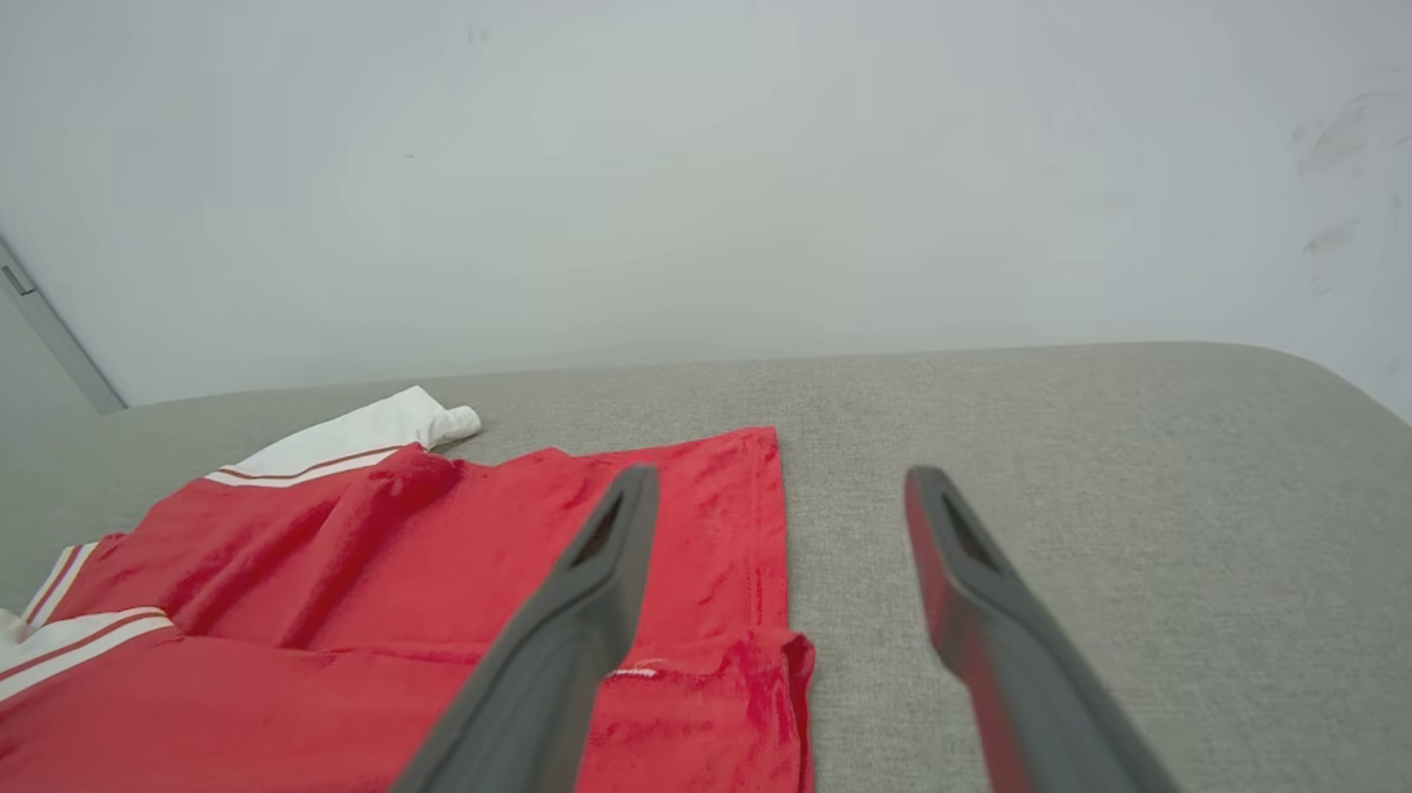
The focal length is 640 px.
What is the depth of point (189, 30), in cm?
56.3
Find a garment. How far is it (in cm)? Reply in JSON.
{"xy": [215, 685], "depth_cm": 25.5}
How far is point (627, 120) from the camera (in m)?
0.575
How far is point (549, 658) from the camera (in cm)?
7.2
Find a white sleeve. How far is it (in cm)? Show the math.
Pixel: (353, 439)
Endpoints: (219, 482), (447, 409)
Span in pixels = √((447 - 219)² + (482 - 409)²) = 239 px
Actual span ≈ 15.2 cm
Depth = focal length × actual span / span in pixels = 640 × 15.2 / 239 = 40.7 cm
